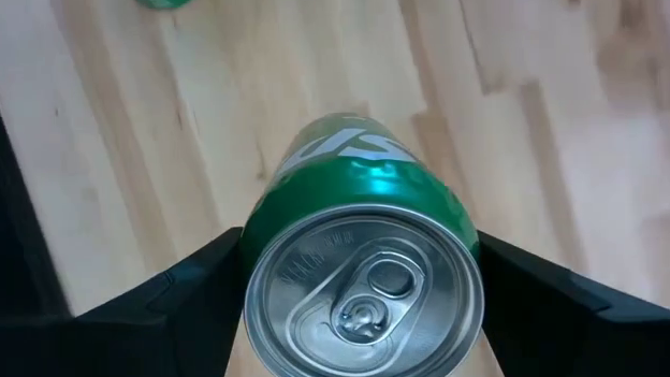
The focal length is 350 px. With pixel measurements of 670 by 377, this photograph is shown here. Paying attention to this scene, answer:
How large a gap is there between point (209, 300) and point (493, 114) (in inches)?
10.16

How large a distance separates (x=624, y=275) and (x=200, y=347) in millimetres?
335

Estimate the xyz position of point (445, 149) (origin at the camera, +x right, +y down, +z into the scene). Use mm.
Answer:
(85, -30, 272)

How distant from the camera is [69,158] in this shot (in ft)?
0.90

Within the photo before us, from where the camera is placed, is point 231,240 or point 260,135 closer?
point 231,240

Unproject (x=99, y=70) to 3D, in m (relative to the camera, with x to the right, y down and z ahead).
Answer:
(-0.183, -0.092, 0.268)

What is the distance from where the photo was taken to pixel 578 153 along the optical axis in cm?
27.2

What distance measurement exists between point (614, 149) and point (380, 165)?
27.7 centimetres

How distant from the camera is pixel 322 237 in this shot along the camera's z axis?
0.08 metres

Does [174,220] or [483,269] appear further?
[174,220]

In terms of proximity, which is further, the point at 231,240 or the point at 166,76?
the point at 166,76

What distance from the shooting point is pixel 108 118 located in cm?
27.1

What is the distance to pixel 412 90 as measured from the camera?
26.9 centimetres

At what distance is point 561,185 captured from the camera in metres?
0.27

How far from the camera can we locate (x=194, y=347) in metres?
0.07

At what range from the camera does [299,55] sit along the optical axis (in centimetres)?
26.7

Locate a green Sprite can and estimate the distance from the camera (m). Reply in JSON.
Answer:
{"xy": [364, 213], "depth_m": 0.079}

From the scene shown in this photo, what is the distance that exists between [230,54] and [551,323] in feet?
0.87
